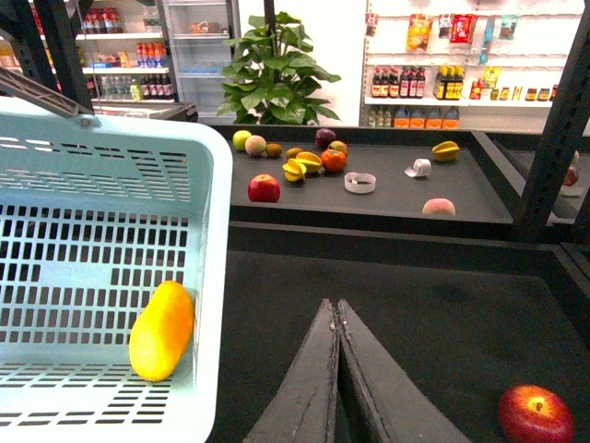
Input: Which is at a greater distance from the camera, the dark table at pixel <442, 305> or the mango at pixel <162, 330>?
A: the dark table
B: the mango
Output: A
Input: What's nearer the camera in this picture, the red apple at pixel <536, 413> or point <53, 134>?
A: point <53, 134>
B: the red apple at pixel <536, 413>
Output: A
Input: Depth reading at point <324, 277>?
A: 153.8 cm
B: 78.0 cm
C: 39.6 cm
Output: B
